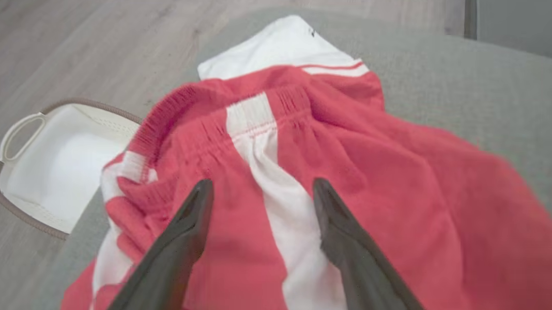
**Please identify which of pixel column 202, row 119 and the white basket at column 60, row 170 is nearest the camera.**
pixel column 202, row 119

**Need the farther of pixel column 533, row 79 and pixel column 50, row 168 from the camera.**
pixel column 50, row 168

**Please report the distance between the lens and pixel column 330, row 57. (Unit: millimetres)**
197 mm

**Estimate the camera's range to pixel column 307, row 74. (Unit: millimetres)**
159 mm

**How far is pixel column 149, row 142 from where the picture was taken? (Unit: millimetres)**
152 mm

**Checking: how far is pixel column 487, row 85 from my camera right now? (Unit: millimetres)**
189 mm

